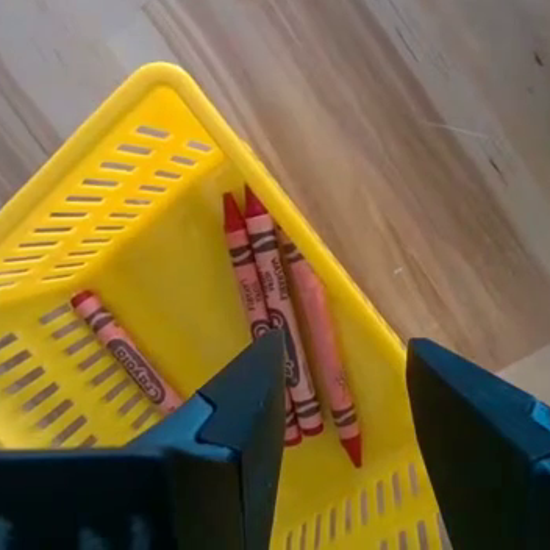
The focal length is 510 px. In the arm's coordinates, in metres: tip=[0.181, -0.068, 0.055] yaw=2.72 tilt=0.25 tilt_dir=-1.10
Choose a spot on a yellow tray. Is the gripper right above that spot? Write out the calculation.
Yellow tray: at (36, 261)
Where the gripper would land: (364, 339)
Error right in the picture ≈ -0.102 m
Error up in the picture ≈ 0.011 m
Picture right, in the arm's axes = (cos(yaw), sin(yaw)) = (cos(2.72), sin(2.72)) = (-0.912, 0.409)
Picture up, in the arm's axes = (-sin(yaw), cos(yaw)) = (-0.409, -0.912)
Move = error right * picture right + error up * picture up = -0.102 * (-0.912, 0.409) + 0.011 * (-0.409, -0.912) = (0.089, -0.052) m
Goal = tip + move = (0.181, -0.068) + (0.089, -0.052) = (0.270, -0.120) m
Length of the move = sqrt(0.089^2 + (-0.052)^2) = 0.103 m
Lined up (within 0.02 m)? 0.103 >= 0.02, so no
